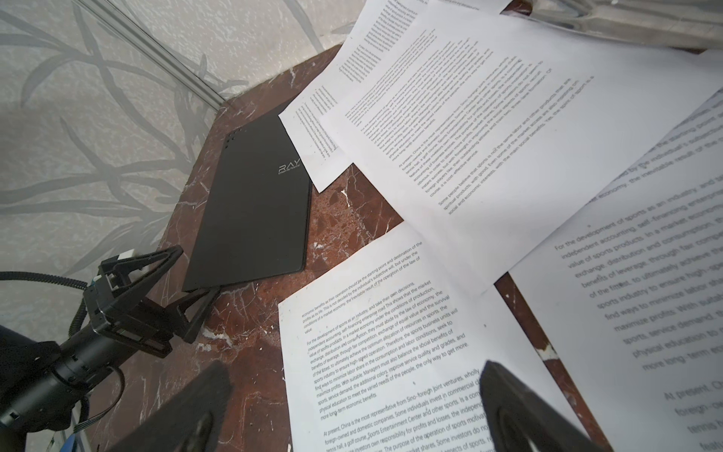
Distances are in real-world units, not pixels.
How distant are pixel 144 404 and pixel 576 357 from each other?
1.751ft

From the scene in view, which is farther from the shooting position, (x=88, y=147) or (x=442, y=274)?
(x=88, y=147)

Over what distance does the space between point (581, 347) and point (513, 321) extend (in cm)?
3.5

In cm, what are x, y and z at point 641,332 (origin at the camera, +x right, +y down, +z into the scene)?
(15.9, 5.4, 13.9)

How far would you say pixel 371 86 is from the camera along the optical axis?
0.350 m

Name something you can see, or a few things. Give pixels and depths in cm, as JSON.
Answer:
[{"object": "files", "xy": [488, 129], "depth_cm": 23.2}, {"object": "folder", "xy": [255, 211], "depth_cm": 39.8}]

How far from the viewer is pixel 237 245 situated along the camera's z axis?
0.390 meters

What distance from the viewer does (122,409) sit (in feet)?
1.352

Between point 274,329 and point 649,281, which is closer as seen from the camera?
point 649,281

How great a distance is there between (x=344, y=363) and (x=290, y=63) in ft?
1.868

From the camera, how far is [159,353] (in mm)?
314

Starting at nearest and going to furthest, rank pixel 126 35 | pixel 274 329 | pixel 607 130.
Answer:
pixel 607 130
pixel 274 329
pixel 126 35

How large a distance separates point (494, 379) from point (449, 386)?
113mm

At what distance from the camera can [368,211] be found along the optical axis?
10.84 inches

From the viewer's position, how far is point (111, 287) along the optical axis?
269 millimetres

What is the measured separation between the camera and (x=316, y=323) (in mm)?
261

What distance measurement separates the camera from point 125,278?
28.7cm

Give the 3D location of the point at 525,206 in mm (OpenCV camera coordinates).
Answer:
(131, -15, 193)
